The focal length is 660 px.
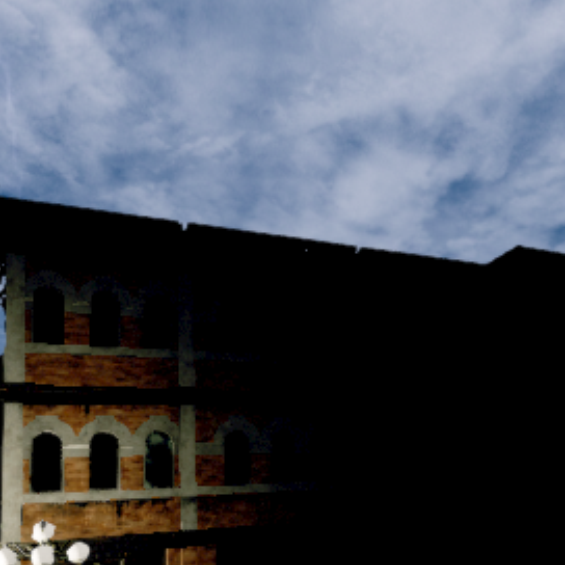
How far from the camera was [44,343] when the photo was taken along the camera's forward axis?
44.8 ft

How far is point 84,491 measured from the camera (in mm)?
12979

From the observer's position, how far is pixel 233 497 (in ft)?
44.8

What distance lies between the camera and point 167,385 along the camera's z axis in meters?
14.1

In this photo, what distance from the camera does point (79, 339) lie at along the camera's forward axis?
13936mm

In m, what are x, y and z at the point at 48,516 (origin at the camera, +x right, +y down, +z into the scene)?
(-4.20, 4.41, 12.67)

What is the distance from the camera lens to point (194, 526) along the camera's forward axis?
1312 centimetres

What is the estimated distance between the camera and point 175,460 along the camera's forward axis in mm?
13620

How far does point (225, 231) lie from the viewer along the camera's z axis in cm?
1515

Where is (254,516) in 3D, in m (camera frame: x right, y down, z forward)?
(-0.60, 4.96, 13.65)

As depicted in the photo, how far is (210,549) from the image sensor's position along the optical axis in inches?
519
